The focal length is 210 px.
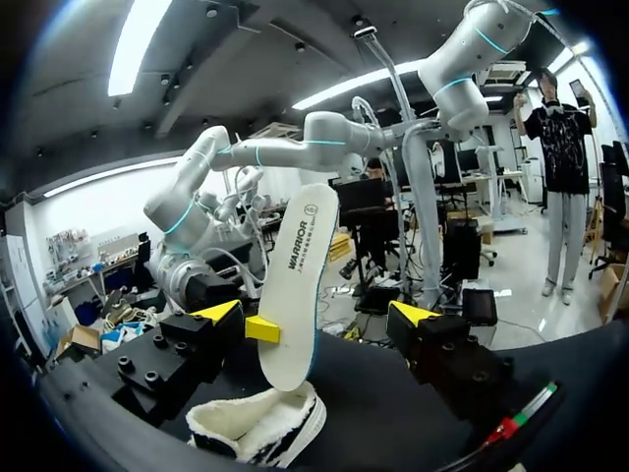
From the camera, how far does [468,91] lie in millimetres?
278

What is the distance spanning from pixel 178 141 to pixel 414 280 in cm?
492.7

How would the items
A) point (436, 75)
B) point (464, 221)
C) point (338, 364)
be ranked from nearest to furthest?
point (338, 364) → point (436, 75) → point (464, 221)

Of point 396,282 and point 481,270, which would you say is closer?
point 396,282

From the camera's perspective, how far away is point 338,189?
63.65 inches

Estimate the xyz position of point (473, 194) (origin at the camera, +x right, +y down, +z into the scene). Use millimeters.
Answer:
(3418, -794, 3547)

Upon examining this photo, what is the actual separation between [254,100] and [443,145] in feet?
14.119

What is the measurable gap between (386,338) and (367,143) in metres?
1.005

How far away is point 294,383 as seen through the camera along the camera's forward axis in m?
0.187

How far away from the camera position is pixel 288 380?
192 millimetres

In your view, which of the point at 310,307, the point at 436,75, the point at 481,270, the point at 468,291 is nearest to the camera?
the point at 310,307

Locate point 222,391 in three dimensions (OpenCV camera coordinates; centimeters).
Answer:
(-15.6, 26.9, 24.2)

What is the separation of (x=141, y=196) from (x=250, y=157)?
422.6cm

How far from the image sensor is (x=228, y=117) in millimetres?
4148

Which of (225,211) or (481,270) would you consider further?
(481,270)

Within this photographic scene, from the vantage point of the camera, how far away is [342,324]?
1.467 m

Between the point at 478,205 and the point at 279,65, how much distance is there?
15.442 feet

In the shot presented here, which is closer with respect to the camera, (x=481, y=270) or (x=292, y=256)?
(x=292, y=256)

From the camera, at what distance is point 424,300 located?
3.295ft

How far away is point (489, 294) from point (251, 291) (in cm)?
163.2

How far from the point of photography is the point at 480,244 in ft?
3.430

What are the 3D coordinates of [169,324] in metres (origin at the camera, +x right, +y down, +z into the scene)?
(-0.059, 0.038, 0.061)

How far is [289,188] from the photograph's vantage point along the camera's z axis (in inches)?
249.68
